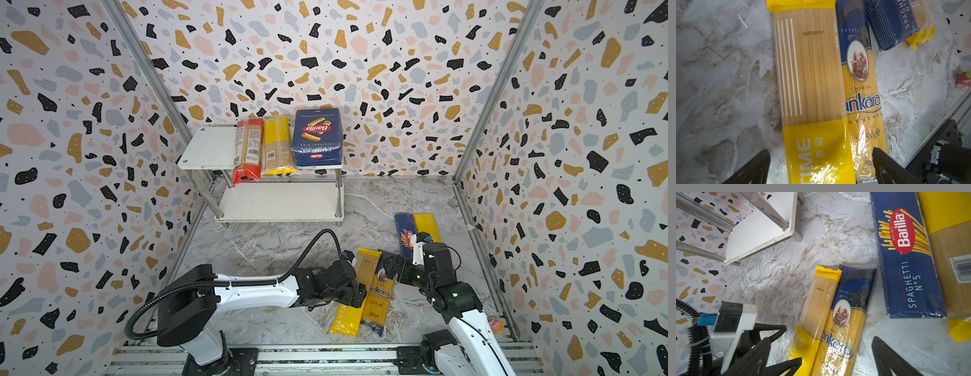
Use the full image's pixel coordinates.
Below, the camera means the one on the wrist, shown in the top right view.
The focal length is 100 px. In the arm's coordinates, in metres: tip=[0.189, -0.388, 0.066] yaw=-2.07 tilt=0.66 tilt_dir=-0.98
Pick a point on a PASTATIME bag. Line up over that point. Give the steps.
PASTATIME bag: pixel (811, 71)
Where the gripper would land: (812, 146)
Offset right in the image ≈ -0.002 m
Offset up in the image ≈ 0.082 m
Image right, in the arm's axes = (cos(yaw), sin(yaw)) = (cos(-2.07), sin(-2.07)) = (-0.479, -0.878)
Image up, in the arm's axes = (-sin(yaw), cos(yaw)) = (0.878, -0.479)
Move = offset right × image right + offset up × image up = -0.002 × (-0.479, -0.878) + 0.082 × (0.878, -0.479) = (0.073, -0.038) m
Target = tip + move = (0.189, -0.388) + (0.073, -0.038) = (0.262, -0.426) m
Distance to move = √(0.073² + (-0.038)²) = 0.082 m
Lined up already (within 0.02 m)? 0.082 ≥ 0.02, so no
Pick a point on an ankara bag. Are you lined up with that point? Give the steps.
Ankara bag: pixel (859, 98)
Where the gripper would land: (812, 146)
Offset right in the image ≈ 0.068 m
Offset up in the image ≈ 0.053 m
Image right, in the arm's axes = (cos(yaw), sin(yaw)) = (cos(-2.07), sin(-2.07)) = (-0.479, -0.878)
Image up, in the arm's axes = (-sin(yaw), cos(yaw)) = (0.878, -0.479)
Move = offset right × image right + offset up × image up = 0.068 × (-0.479, -0.878) + 0.053 × (0.878, -0.479) = (0.014, -0.085) m
Target = tip + move = (0.189, -0.388) + (0.014, -0.085) = (0.203, -0.473) m
Distance to move = √(0.014² + (-0.085)²) = 0.086 m
Lined up (within 0.02 m)? 0.086 ≥ 0.02, so no
